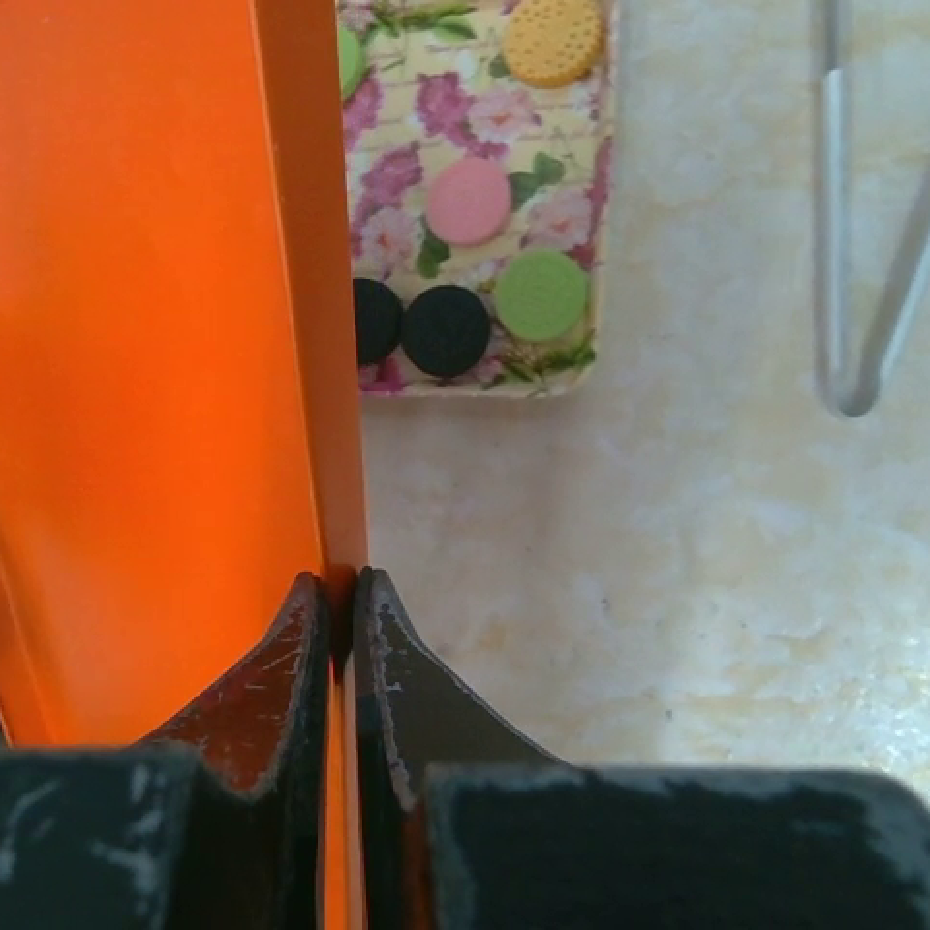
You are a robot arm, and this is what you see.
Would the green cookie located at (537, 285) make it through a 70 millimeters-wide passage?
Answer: Yes.
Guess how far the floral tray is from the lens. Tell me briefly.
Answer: Somewhere near 435 millimeters.
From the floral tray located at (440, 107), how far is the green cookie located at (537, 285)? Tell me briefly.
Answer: Somewhere around 114 millimeters.
